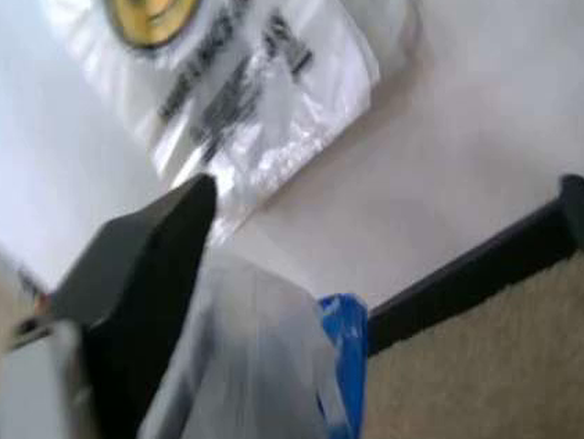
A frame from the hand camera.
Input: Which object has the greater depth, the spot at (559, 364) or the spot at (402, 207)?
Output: The spot at (402, 207)
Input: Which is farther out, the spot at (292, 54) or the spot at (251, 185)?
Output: The spot at (251, 185)
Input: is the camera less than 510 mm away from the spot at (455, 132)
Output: Yes
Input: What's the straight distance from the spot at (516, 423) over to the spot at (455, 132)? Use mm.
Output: Approximately 195 mm
